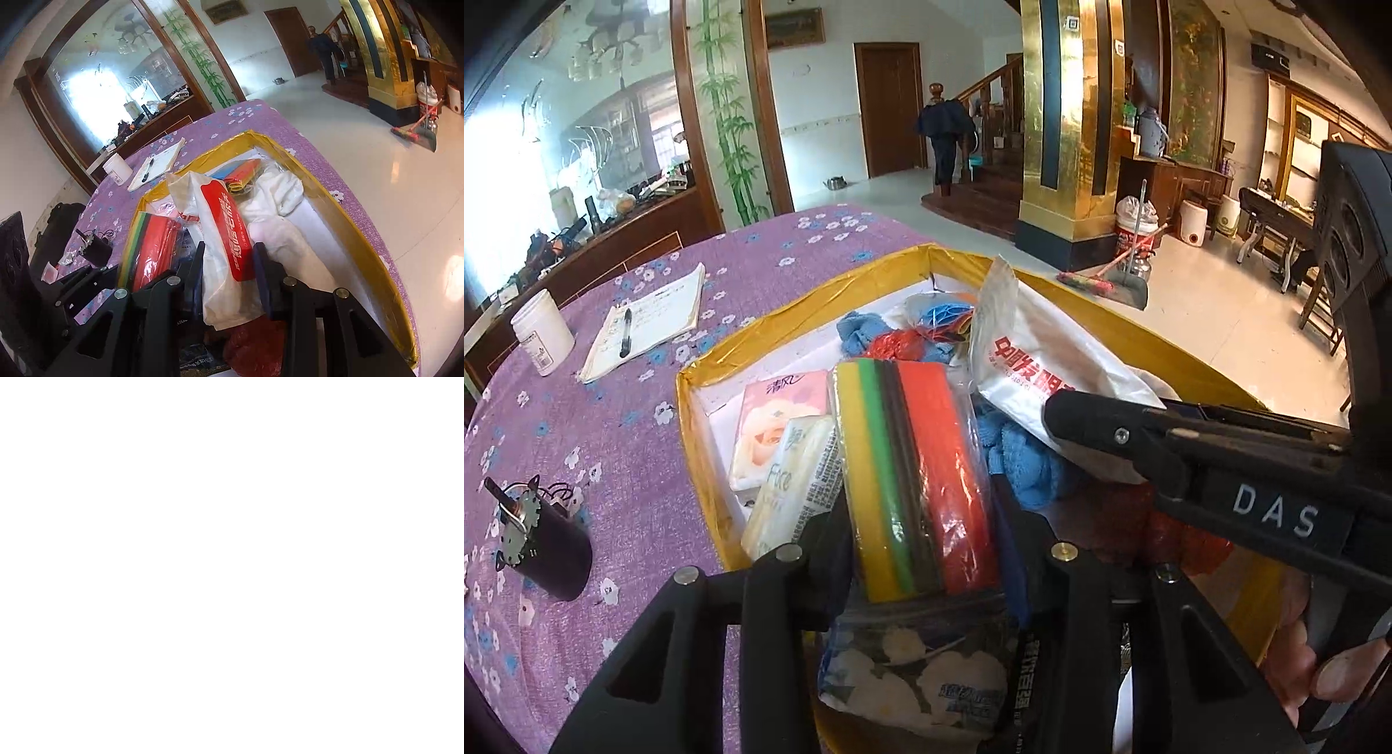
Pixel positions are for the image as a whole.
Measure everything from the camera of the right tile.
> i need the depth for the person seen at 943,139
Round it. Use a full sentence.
The range from the camera to the person seen at 943,139 is 96 inches.
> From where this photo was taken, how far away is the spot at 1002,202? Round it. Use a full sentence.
The picture puts the spot at 1002,202 at a depth of 96 inches.
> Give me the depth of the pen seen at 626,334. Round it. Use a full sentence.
Measured from the camera, the pen seen at 626,334 is 13 inches away.
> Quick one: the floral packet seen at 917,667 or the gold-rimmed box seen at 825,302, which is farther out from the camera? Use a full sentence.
Looking at the gold-rimmed box seen at 825,302 and the floral packet seen at 917,667, the one further back is the gold-rimmed box.
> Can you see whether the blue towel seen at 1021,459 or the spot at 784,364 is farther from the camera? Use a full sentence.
Comparing how far the blue towel seen at 1021,459 and the spot at 784,364 are from the camera, the farther is the spot at 784,364.
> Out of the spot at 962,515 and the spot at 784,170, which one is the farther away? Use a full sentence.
As for the spot at 962,515 and the spot at 784,170, the farther away is the spot at 784,170.
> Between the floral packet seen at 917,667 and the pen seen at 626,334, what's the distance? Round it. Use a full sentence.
The direct distance between the floral packet seen at 917,667 and the pen seen at 626,334 works out to 18 inches.
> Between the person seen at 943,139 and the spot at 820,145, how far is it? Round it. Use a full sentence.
The Euclidean distance from the spot at 820,145 to the person seen at 943,139 measures 82 inches.
